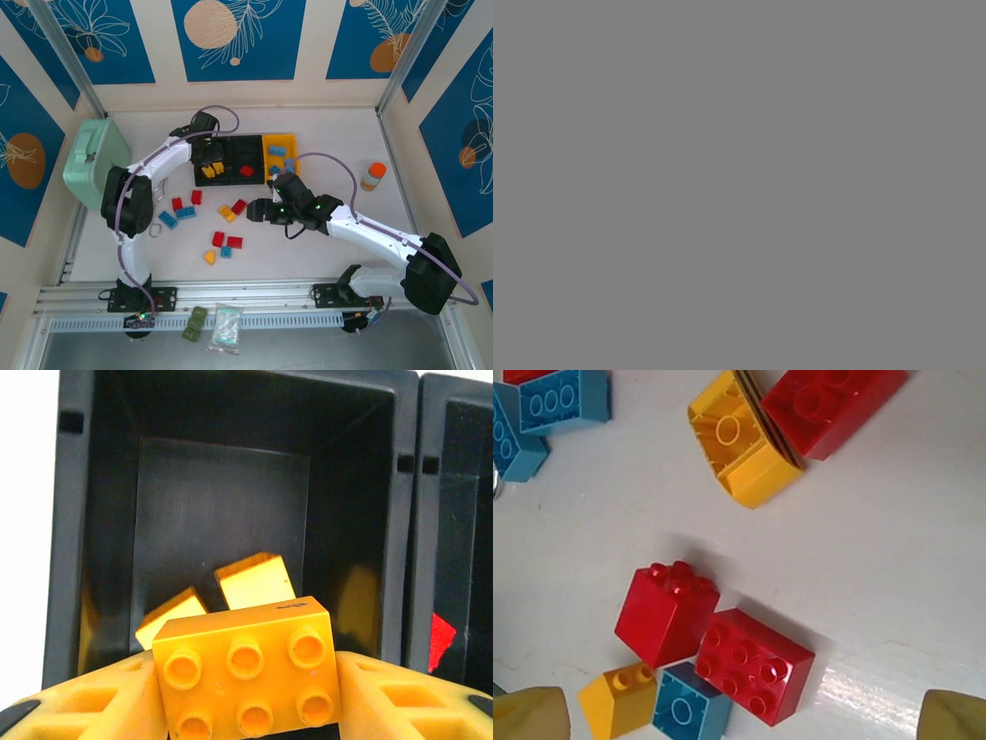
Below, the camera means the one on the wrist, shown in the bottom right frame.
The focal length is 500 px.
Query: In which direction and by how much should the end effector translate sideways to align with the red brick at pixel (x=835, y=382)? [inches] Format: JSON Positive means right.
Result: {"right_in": 1.4}
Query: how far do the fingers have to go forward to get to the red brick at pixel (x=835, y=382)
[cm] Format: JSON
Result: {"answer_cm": 13.0}
